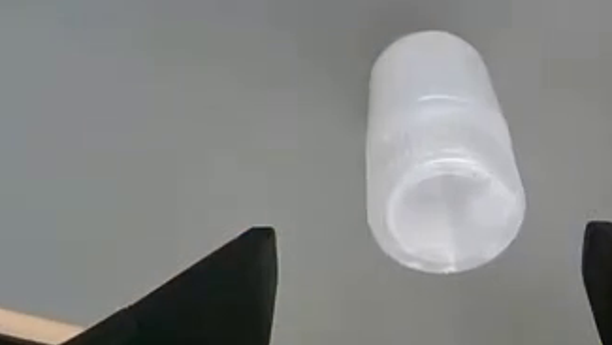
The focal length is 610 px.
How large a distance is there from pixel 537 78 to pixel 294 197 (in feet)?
0.28

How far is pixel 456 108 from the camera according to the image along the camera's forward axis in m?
0.12

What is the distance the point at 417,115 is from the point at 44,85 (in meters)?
0.12

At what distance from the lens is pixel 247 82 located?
183 millimetres

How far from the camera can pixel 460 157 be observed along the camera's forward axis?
0.12 metres

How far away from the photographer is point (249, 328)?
0.304 ft

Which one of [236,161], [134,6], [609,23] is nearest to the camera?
[609,23]

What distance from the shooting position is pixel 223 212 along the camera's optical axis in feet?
0.70

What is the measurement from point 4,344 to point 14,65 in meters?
0.13

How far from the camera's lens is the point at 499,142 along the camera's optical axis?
123 mm

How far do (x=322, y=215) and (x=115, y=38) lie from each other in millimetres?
84

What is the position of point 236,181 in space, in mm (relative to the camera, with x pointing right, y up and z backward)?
(-22, -3, -205)

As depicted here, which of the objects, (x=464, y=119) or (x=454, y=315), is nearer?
(x=464, y=119)

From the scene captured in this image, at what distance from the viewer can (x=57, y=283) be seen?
0.816 feet

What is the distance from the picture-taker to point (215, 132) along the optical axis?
19.5 cm

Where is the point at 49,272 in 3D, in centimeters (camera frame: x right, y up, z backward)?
(-9.5, -3.7, -24.5)

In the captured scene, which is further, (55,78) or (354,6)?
(55,78)

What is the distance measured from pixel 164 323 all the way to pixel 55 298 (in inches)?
7.87

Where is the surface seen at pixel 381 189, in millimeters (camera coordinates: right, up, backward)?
(16, -3, -128)

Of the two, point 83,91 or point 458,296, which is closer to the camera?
point 83,91

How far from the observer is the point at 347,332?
241 mm

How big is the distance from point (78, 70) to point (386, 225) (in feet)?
0.37

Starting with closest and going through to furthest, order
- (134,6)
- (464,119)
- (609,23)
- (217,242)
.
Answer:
(464,119) → (609,23) → (134,6) → (217,242)
